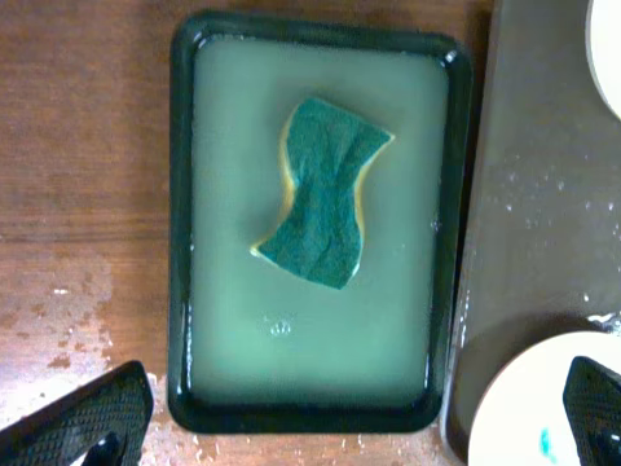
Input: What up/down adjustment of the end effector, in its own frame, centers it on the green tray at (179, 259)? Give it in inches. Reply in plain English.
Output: It's 2.7 in down.
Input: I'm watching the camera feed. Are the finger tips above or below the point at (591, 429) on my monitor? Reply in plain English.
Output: In the photo, the finger tips are above the point at (591, 429).
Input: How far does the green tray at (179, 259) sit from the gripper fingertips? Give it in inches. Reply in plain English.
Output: Around 8.9 in, I'd say.
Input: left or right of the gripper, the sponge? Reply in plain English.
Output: It's left for the sponge.
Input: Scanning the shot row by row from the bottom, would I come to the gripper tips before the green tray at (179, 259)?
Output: Yes.
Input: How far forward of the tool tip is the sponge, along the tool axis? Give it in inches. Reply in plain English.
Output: 8.5 in or so.
